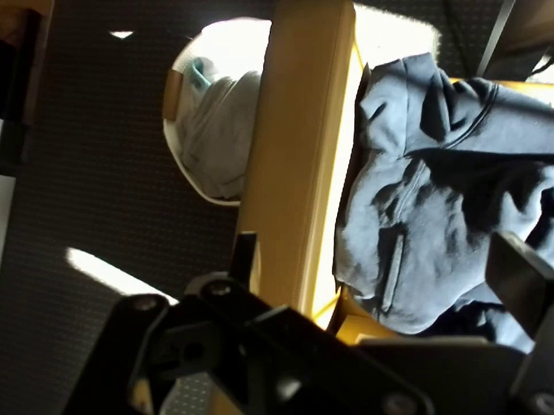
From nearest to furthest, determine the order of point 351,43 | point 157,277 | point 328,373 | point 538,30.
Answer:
point 328,373 < point 351,43 < point 538,30 < point 157,277

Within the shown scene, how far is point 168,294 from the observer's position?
51.59 inches

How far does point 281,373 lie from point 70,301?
1.522 metres

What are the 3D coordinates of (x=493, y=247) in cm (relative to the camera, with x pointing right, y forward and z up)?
(8.1, 15.5, -1.5)

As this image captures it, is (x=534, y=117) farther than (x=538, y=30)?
No

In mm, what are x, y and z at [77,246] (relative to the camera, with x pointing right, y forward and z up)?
(-658, 1432, -129)

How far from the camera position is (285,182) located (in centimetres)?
49.1

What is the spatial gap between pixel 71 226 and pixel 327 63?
1.228m

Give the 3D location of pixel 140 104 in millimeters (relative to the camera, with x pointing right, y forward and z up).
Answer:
(-436, 1381, 330)

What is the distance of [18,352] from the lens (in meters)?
1.475

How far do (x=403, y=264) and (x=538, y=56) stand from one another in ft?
2.892

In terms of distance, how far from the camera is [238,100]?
3.046 ft

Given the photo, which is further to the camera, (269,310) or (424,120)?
(424,120)

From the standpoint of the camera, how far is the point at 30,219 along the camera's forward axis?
4.902ft

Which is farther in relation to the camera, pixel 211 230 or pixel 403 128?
pixel 211 230

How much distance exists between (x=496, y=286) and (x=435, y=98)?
1.633 ft

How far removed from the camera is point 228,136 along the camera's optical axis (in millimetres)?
950

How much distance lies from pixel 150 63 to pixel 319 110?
1.056 metres

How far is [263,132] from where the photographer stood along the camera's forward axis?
50.7cm

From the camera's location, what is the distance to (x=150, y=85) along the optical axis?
4.499 ft

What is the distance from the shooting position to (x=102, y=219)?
1405 millimetres

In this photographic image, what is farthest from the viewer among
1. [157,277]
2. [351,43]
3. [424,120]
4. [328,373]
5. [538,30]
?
[157,277]

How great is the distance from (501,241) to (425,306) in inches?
16.76
